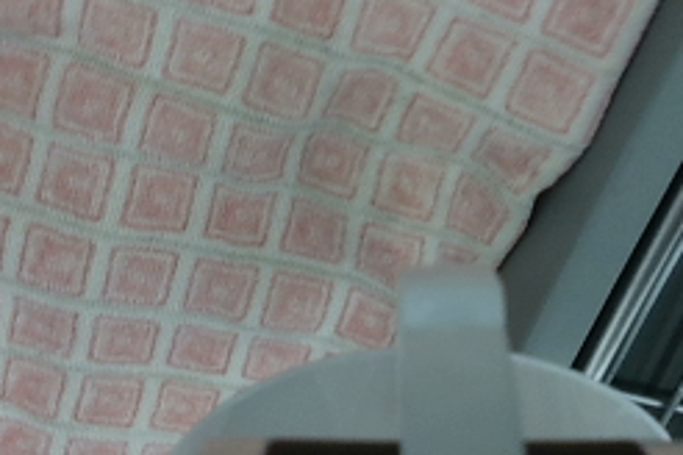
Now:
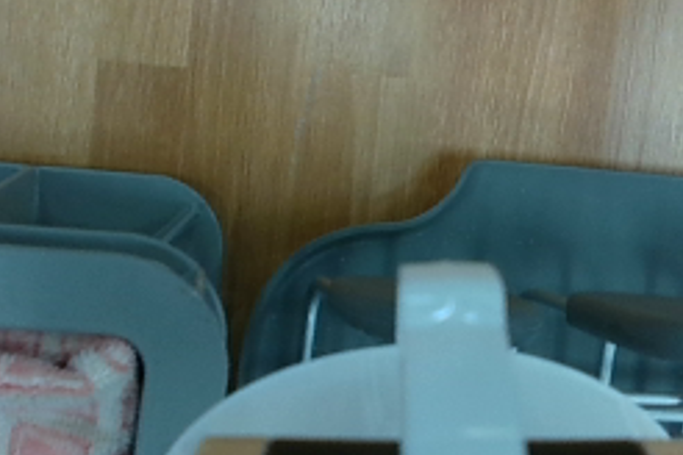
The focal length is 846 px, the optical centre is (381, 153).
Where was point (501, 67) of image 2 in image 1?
out of view
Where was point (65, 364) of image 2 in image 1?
out of view
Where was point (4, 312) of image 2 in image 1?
out of view
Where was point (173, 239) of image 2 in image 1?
out of view
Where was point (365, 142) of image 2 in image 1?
out of view
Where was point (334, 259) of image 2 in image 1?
out of view
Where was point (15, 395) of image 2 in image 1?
out of view
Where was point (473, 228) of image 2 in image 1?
out of view
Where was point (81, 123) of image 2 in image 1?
out of view
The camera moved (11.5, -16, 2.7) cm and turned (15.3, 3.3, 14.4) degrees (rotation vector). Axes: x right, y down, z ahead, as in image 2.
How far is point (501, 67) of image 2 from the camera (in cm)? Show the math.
In image 1: out of view, so can't triangulate
Estimated depth ≈ 29.4 cm
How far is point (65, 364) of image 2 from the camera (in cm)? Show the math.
In image 1: out of view, so can't triangulate
Estimated depth ≈ 16.4 cm
